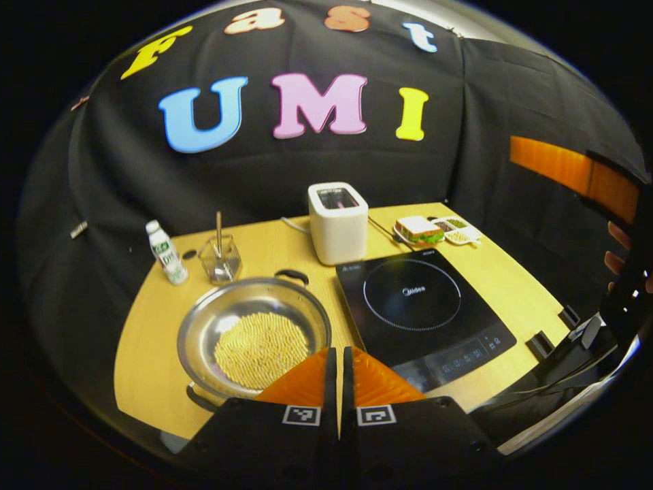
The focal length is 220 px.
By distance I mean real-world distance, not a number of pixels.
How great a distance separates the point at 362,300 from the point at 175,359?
40.9 cm

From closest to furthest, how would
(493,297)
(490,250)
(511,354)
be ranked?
(511,354) < (493,297) < (490,250)

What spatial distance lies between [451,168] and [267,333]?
1.175 metres

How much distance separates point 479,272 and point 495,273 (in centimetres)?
5.4

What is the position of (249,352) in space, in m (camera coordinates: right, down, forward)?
(-0.143, 0.216, 0.333)

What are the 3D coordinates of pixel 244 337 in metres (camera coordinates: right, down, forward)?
(-0.159, 0.195, 0.363)

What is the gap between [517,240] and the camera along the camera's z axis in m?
0.753

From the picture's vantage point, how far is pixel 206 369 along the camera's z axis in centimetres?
27.9

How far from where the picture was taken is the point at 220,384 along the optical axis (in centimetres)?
25.8

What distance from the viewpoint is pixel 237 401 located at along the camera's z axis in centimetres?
6.2

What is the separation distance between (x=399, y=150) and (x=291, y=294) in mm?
830

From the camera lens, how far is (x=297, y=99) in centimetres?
62.6

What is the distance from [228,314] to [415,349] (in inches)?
13.82

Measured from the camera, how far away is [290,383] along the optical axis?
0.291 feet

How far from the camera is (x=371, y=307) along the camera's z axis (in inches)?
14.24

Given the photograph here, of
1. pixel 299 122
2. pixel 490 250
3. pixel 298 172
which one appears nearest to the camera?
pixel 490 250

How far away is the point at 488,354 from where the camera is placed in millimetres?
229

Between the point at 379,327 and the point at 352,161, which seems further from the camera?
the point at 352,161

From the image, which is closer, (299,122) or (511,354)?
(511,354)

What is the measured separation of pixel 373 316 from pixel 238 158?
740mm

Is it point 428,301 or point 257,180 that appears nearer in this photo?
point 428,301

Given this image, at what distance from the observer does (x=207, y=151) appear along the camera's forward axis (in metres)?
0.648

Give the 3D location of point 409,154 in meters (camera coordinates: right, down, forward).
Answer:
(0.370, -0.474, 0.873)
